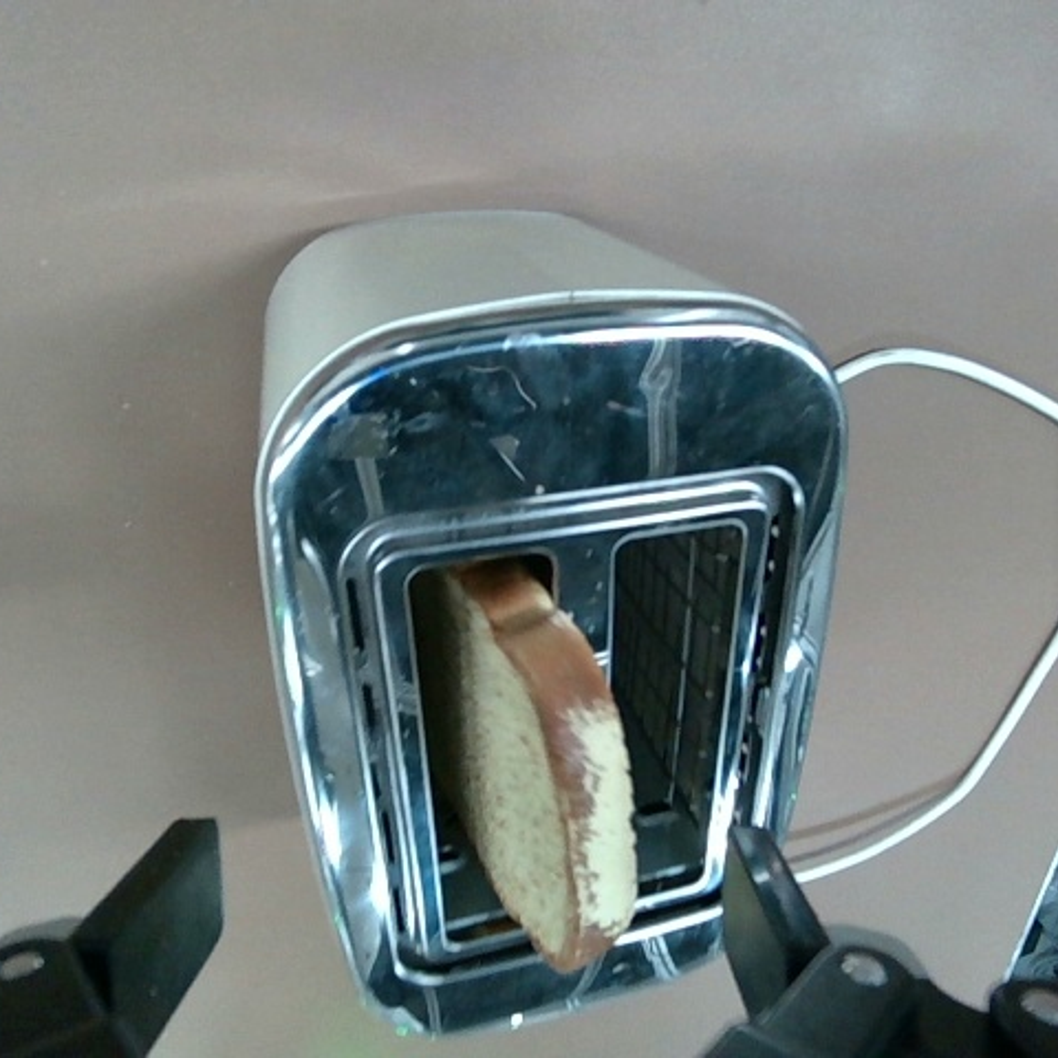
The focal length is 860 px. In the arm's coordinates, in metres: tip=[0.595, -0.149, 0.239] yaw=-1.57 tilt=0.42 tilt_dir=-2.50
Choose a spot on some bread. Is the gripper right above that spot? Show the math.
Bread: at (527, 759)
Going straight down, the gripper lands at: (427, 665)
Offset right in the image ≈ 0.019 m
Offset up in the image ≈ -0.013 m
Image right, in the arm's axes = (cos(yaw), sin(yaw)) = (cos(-1.57), sin(-1.57)) = (0.001, -1.000)
Image up, in the arm's axes = (-sin(yaw), cos(yaw)) = (1.000, 0.001)
Move = offset right × image right + offset up × image up = 0.019 × (0.001, -1.000) + (-0.013) × (1.000, 0.001) = (-0.013, -0.019) m
Target = tip + move = (0.595, -0.149) + (-0.013, -0.019) = (0.582, -0.168) m
Length of the move = √((-0.013)² + (-0.019)²) = 0.023 m
Lined up (within 0.02 m)? 0.023 ≥ 0.02, so no
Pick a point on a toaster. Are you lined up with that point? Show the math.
Toaster: at (488, 289)
Going straight down, the gripper lands at: (427, 665)
Offset right in the image ≈ 0.023 m
Offset up in the image ≈ 0.089 m
Image right, in the arm's axes = (cos(yaw), sin(yaw)) = (cos(-1.57), sin(-1.57)) = (0.001, -1.000)
Image up, in the arm's axes = (-sin(yaw), cos(yaw)) = (1.000, 0.001)
Move = offset right × image right + offset up × image up = 0.023 × (0.001, -1.000) + 0.089 × (1.000, 0.001) = (0.089, -0.023) m
Target = tip + move = (0.595, -0.149) + (0.089, -0.023) = (0.684, -0.172) m
Length of the move = √(0.089² + (-0.023)²) = 0.092 m
Lined up (within 0.02 m)? 0.092 ≥ 0.02, so no
